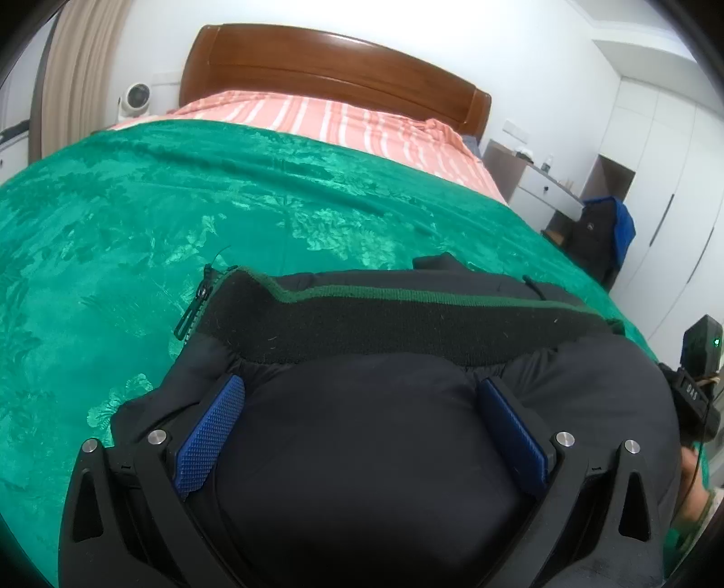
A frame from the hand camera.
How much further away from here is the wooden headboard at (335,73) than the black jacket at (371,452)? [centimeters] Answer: 101.3 cm
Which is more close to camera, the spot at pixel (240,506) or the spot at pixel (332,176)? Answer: the spot at pixel (240,506)
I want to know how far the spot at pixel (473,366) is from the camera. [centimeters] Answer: 13.3 cm
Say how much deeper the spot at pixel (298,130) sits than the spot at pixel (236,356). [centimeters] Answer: 74.6 cm
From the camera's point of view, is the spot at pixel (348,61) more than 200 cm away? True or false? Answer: false
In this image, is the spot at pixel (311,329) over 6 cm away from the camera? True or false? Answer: true
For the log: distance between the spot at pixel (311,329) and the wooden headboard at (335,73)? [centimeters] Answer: 153.7 cm
